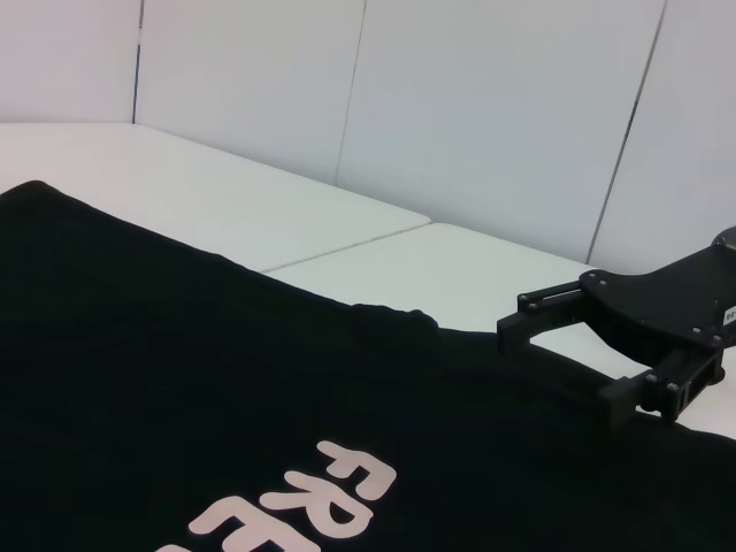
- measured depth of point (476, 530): 32.9 centimetres
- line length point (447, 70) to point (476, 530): 65.5 centimetres
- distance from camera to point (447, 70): 86.4 centimetres
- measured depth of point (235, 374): 42.5 centimetres
